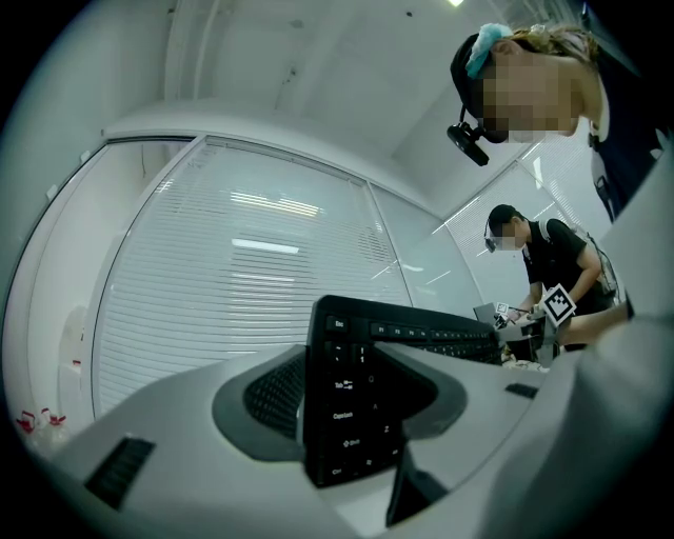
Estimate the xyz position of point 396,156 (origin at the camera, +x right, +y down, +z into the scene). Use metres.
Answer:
(0.966, -1.824, 2.164)

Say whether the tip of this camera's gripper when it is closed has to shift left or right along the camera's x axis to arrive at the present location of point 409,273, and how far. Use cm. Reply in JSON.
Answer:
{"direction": "right", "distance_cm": 40.6}

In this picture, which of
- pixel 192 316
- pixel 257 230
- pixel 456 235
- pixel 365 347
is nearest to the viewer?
pixel 365 347

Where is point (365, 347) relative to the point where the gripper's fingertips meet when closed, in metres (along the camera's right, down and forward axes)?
(0.012, 0.002, -0.007)

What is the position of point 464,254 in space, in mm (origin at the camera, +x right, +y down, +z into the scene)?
(1456, -163, 1512)

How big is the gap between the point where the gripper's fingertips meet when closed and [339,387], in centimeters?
3.3

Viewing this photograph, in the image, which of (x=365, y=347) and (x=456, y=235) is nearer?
(x=365, y=347)

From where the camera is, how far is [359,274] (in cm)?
70.6

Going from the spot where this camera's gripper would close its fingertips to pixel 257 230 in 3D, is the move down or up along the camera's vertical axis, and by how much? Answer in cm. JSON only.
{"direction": "up", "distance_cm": 20.5}

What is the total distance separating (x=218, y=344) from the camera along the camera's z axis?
13.59 inches

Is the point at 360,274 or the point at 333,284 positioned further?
the point at 360,274

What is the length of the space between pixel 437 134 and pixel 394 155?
744 millimetres

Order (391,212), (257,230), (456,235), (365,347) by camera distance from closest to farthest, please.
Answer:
(365,347) → (257,230) → (391,212) → (456,235)

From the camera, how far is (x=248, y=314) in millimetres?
424

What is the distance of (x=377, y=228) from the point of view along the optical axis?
0.961 meters

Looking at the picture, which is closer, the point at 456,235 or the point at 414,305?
the point at 414,305

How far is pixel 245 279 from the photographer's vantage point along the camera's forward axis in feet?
1.537

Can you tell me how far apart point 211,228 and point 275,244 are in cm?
24.9

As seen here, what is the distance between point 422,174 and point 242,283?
259.0 centimetres

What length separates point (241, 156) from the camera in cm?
74.2

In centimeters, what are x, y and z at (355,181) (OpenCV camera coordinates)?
(14.8, -69.8, 116.9)

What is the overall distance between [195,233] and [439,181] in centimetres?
248.8

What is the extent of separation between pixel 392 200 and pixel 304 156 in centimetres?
79.0

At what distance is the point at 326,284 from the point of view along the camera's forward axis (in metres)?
0.602

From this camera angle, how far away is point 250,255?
1.682 ft

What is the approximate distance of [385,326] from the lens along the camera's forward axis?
0.368 feet

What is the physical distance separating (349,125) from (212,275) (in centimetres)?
239.1
